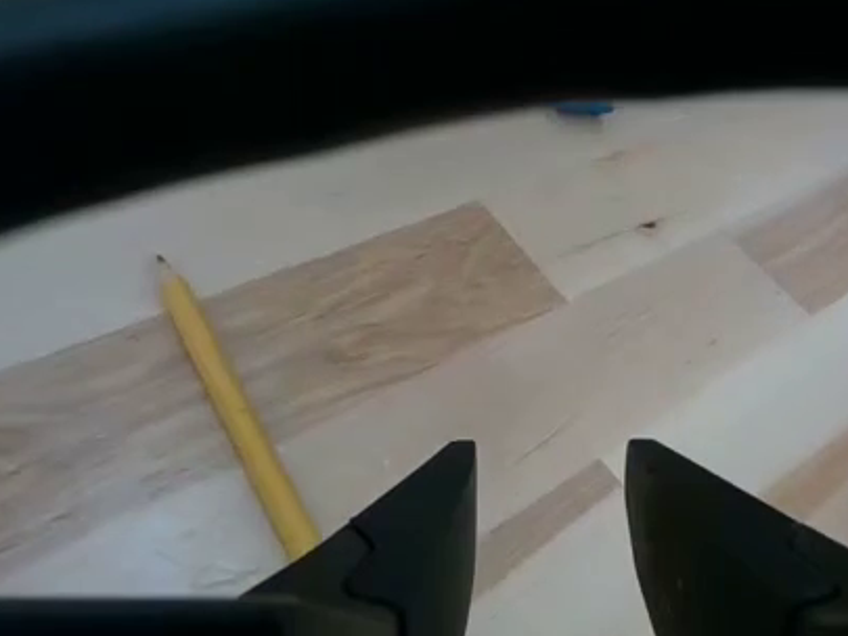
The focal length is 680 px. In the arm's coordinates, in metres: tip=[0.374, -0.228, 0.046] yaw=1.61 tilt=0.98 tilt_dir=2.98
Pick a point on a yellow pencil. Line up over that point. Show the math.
Yellow pencil: pixel (269, 478)
Going straight down, the gripper lands at: (477, 569)
Error right in the image: about -0.047 m
Error up in the image: about 0.017 m
Image right, in the arm's axes = (cos(yaw), sin(yaw)) = (cos(1.61), sin(1.61)) = (-0.039, 0.999)
Image up, in the arm's axes = (-sin(yaw), cos(yaw)) = (-0.999, -0.039)
Move = error right * image right + error up * image up = -0.047 * (-0.039, 0.999) + 0.017 * (-0.999, -0.039) = (-0.015, -0.048) m
Target = tip + move = (0.374, -0.228) + (-0.015, -0.048) = (0.359, -0.276) m
Length of the move = sqrt((-0.015)^2 + (-0.048)^2) = 0.050 m
Lined up to begin with (within 0.02 m)? 0.050 >= 0.02, so no
